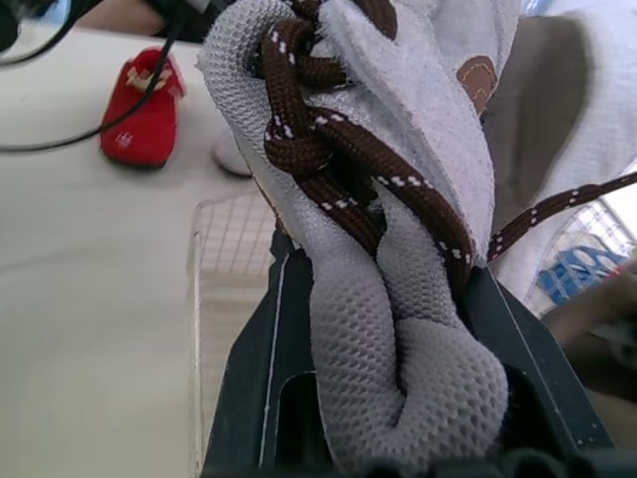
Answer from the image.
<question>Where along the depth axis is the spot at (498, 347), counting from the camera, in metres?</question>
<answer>Maybe 0.060 metres.</answer>
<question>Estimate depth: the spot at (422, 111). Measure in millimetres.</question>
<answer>Around 70 millimetres.</answer>
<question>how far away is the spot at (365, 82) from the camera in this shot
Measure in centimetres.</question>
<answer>That's 6.9 centimetres.</answer>
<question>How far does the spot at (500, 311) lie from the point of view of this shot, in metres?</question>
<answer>0.062 metres, roughly.</answer>
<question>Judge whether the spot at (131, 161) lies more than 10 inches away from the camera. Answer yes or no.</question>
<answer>yes</answer>
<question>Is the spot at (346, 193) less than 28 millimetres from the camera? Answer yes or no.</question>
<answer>no</answer>
